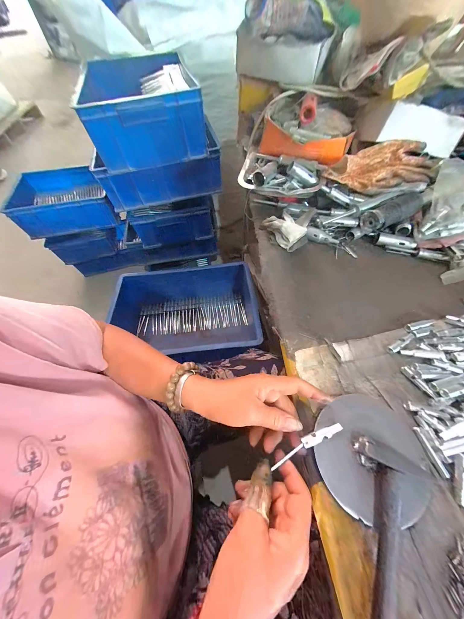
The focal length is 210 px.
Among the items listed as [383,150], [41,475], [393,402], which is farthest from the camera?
[383,150]

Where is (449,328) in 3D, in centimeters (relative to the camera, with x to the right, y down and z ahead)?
(34.7, 3.1, 33.7)

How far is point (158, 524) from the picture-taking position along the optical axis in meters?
0.250

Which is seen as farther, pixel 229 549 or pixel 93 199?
pixel 93 199

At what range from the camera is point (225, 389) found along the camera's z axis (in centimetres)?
26.4

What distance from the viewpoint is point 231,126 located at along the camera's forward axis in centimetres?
87.1

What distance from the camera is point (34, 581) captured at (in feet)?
0.483

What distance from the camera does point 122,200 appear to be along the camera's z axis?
699 mm

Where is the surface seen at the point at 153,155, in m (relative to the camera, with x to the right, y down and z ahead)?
(-0.217, -0.422, 0.580)

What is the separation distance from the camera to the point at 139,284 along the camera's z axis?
66.0 centimetres

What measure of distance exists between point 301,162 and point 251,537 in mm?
580

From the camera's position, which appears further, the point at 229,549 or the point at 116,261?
the point at 116,261

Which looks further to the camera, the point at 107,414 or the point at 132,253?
the point at 132,253

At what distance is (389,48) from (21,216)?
118.1 centimetres

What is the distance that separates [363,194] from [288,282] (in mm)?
272

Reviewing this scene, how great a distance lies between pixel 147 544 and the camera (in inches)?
8.60

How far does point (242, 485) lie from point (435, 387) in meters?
0.277

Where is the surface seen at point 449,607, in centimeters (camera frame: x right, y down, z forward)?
(20.2, 27.7, 19.6)

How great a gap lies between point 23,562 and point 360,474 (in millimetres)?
303

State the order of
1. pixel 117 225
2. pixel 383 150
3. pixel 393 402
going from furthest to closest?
pixel 117 225 → pixel 383 150 → pixel 393 402

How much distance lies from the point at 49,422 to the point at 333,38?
0.808 m

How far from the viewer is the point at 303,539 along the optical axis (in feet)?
0.617

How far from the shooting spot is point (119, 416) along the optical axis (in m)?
0.259
